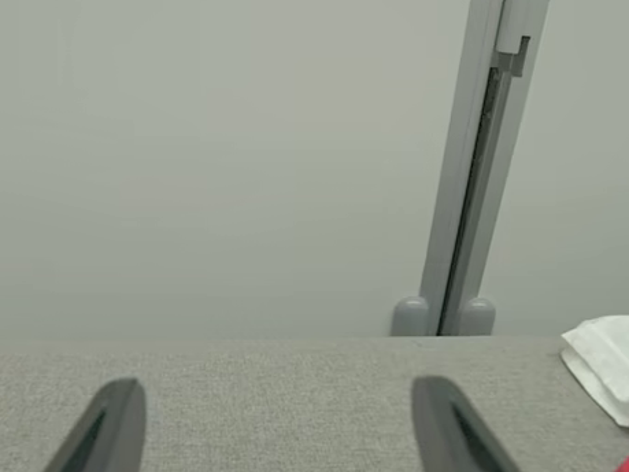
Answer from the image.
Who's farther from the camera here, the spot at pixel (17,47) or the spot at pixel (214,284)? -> The spot at pixel (214,284)
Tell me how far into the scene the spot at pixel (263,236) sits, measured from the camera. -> 27.0 inches
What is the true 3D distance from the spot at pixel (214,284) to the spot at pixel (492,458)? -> 24.7 inches
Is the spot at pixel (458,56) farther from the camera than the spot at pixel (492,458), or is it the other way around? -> The spot at pixel (458,56)
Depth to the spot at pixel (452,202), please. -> 27.8 inches
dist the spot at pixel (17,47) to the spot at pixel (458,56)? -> 15.2 inches
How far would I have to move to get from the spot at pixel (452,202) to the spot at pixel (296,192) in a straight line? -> 6.4 inches
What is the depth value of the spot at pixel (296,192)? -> 26.6 inches
